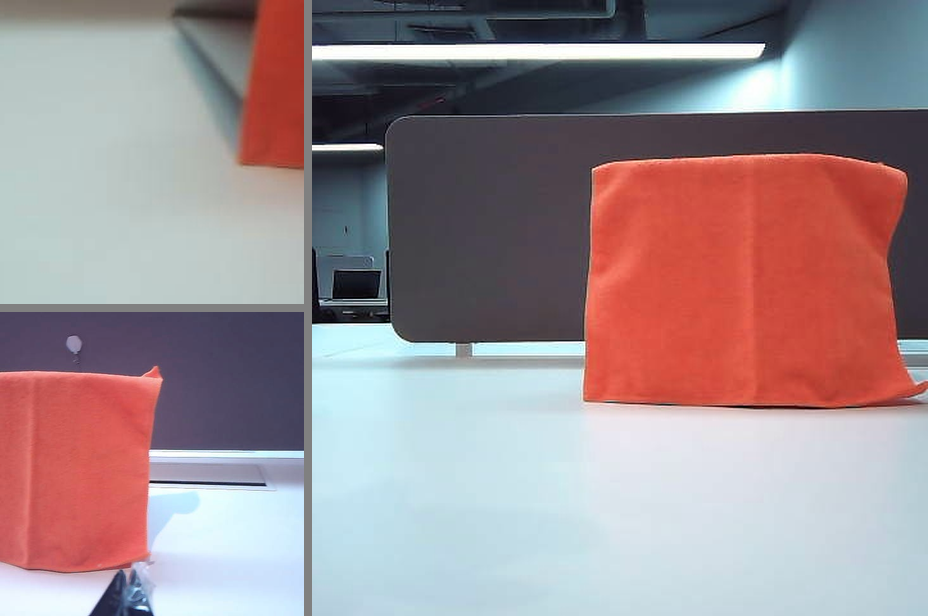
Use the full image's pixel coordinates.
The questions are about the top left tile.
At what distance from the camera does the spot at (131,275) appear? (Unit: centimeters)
31.3
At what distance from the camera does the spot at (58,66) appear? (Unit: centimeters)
48.3
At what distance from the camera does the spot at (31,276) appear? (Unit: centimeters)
30.0
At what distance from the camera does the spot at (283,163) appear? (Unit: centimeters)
41.5
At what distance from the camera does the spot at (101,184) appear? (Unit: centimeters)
37.0
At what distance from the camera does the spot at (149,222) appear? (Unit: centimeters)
34.8
